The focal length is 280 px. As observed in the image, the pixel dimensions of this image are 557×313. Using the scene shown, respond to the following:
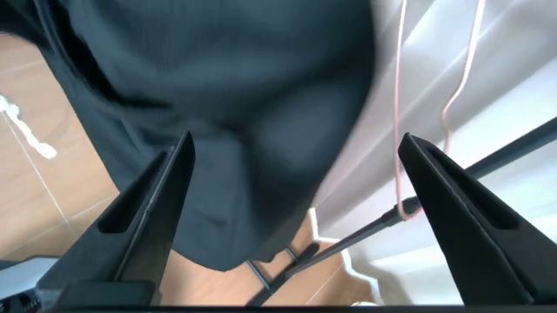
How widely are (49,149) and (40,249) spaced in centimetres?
41.9

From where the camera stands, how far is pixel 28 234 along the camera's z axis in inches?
39.54

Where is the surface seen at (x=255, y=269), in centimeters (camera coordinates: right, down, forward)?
(-8.7, 46.1, 115.8)

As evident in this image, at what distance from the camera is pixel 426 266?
0.96m

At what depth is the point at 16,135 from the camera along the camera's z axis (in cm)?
115.6

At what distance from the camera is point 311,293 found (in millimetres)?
1168

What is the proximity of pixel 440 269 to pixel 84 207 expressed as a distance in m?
1.33

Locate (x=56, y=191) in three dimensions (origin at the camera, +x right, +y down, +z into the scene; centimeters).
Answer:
(-87.7, 13.4, 110.1)

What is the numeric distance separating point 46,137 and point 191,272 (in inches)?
33.57

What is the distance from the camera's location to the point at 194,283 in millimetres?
1060

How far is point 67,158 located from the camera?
1.18m

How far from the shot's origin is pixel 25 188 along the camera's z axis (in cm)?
107.3

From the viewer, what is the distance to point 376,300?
1.25m

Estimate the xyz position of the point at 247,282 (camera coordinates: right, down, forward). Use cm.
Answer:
(-11.4, 49.5, 111.2)

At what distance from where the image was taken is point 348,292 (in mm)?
1227

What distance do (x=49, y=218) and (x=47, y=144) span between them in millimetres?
334

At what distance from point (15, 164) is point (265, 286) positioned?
111.6cm

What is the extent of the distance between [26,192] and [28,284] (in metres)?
0.50
